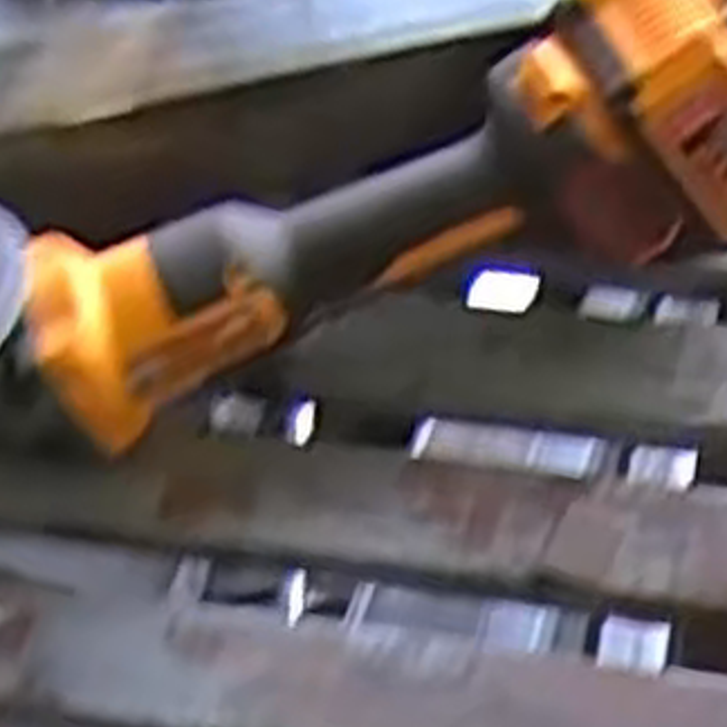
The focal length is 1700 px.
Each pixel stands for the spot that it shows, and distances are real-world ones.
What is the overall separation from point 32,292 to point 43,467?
7.3 cm

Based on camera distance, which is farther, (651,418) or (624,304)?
(624,304)

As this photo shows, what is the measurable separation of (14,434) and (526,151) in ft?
0.73

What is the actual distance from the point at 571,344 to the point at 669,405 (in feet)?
0.15

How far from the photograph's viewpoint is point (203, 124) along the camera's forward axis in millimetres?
711

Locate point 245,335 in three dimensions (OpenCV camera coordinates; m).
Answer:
(-0.044, -0.011, 0.642)

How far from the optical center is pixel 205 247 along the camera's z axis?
64.1 centimetres

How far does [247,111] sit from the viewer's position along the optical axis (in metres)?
0.70

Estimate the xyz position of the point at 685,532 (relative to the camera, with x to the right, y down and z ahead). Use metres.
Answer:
(0.120, 0.063, 0.629)

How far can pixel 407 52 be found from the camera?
0.68 metres

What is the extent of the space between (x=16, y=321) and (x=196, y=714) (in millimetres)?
155

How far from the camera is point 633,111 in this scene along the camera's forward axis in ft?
2.01

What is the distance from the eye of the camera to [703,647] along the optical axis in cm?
61.3

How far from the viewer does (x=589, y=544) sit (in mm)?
630

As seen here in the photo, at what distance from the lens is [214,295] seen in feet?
2.09

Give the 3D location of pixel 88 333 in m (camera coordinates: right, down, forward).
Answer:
(-0.100, -0.011, 0.627)

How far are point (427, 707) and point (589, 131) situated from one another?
0.22 meters

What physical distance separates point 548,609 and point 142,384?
17.4cm

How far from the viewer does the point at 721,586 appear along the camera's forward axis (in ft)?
2.03
